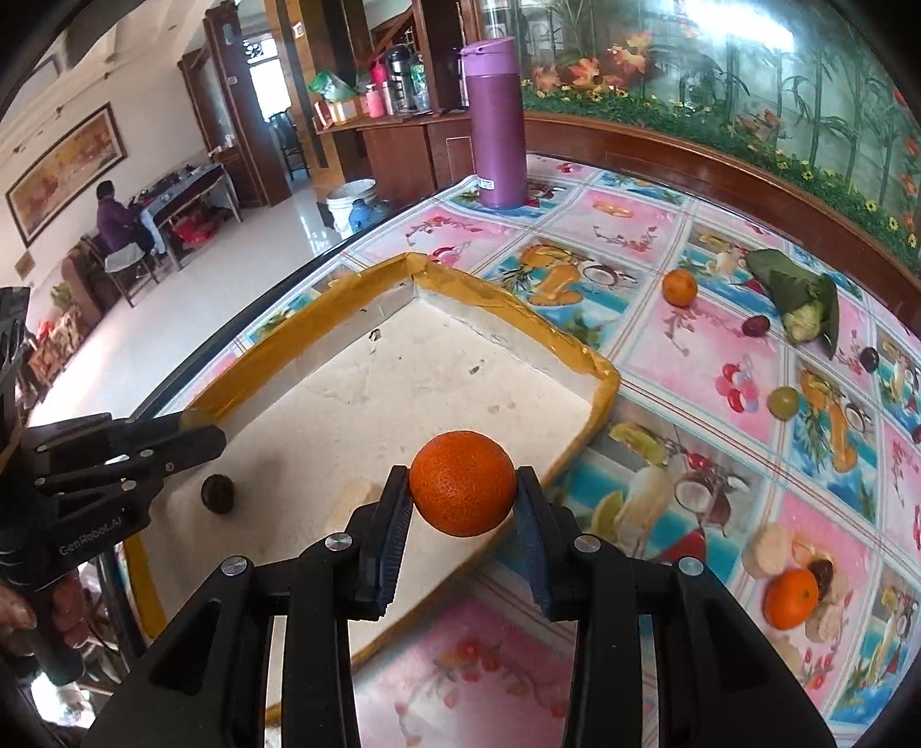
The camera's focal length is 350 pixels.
Prompt: From this photo, how wide is the round orange tangerine in mm? Return JSON.
Response: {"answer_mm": 32}

Prompt: How far off is the round orange tangerine from whoever took this picture in mm? Return JSON.
Response: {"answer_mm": 97}

Prompt: how far away is the round orange tangerine at x=464, y=482 from the small dark round fruit at x=217, y=493
Answer in mm. Return JSON.
Response: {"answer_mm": 178}

Prompt: Looking at this photo, what's the depth of the small dark round fruit in mm? Return JSON.
Response: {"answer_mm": 179}

